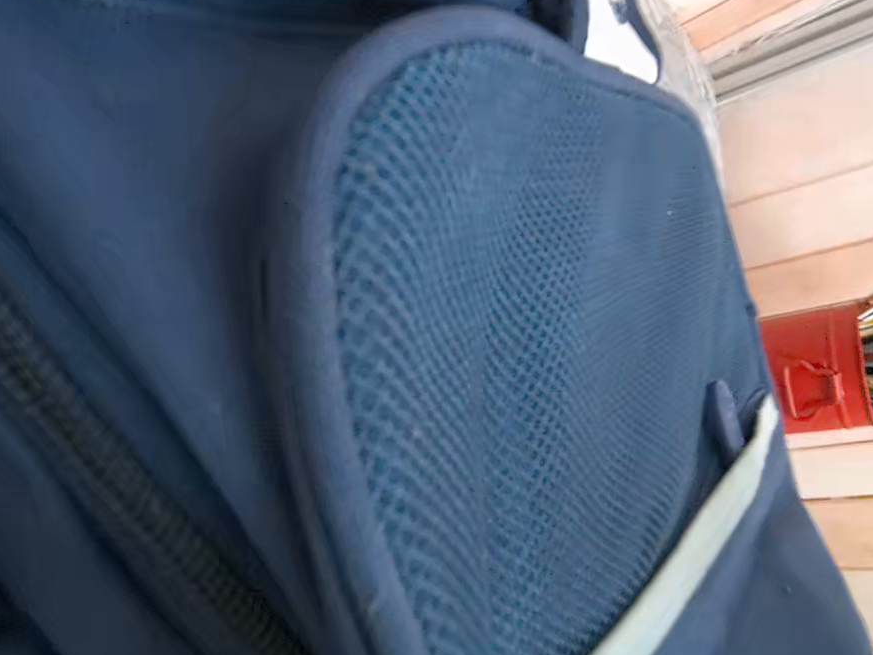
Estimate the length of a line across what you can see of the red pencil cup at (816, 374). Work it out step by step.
Physical span ≈ 8.5 cm
Edge pixels: (810, 310), (823, 430)
Apparent span = √((823 - 810)² + (430 - 310)²) = 121 px
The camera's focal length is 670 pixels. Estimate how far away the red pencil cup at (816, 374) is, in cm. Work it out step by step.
Distance from the camera = focal length × physical span / apparent span = 670 × 8.5 / 121 = 47.1 cm
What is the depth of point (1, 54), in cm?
6.7
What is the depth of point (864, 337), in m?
0.491
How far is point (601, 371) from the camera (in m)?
0.127
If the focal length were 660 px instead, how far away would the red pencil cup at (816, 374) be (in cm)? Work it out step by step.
Distance from the camera = focal length × physical span / apparent span = 660 × 8.5 / 121 = 46.4 cm
